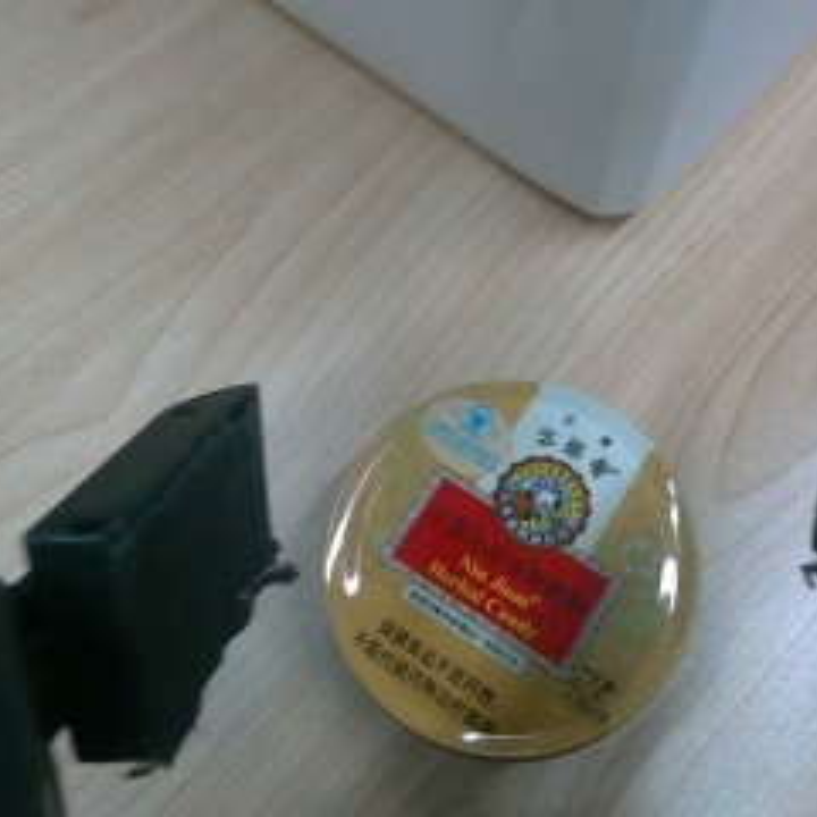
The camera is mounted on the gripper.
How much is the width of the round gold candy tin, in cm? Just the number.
6.7
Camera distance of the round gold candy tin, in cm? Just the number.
13.6
